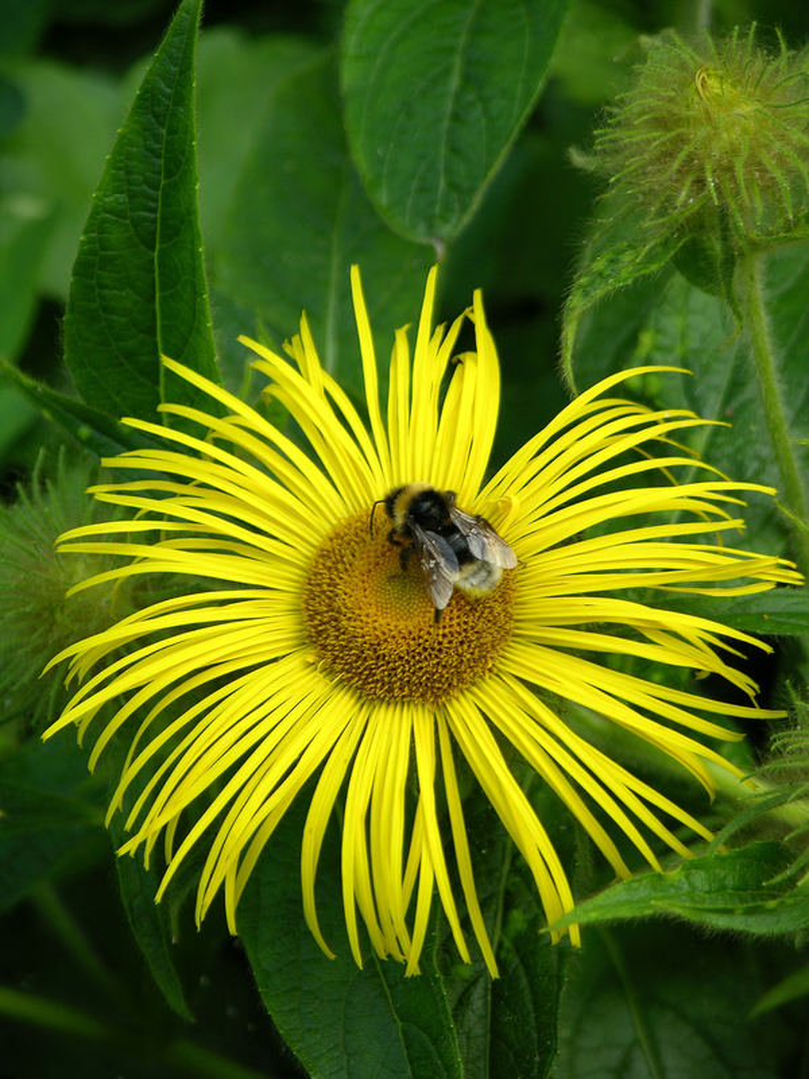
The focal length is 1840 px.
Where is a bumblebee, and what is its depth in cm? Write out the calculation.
Pixel: (445, 542)
Edges: (388, 492), (495, 587)
Apparent size = √((495 − 388)² + (587 − 492)²) = 143 px
Physical size ≈ 1.5 cm
Depth = focal length × physical size ÷ apparent size = 1840 × 1.5 ÷ 143 = 19.3 cm
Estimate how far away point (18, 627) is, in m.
0.197
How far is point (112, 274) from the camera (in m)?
0.200
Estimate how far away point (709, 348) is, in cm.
22.6
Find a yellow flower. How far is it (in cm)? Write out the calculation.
Pixel: (378, 635)
Edges: (49, 733), (788, 565)
Apparent size = √((788 − 49)² + (733 − 565)²) = 758 px
Physical size ≈ 8.0 cm
Depth = focal length × physical size ÷ apparent size = 1840 × 8.0 ÷ 758 = 19.4 cm
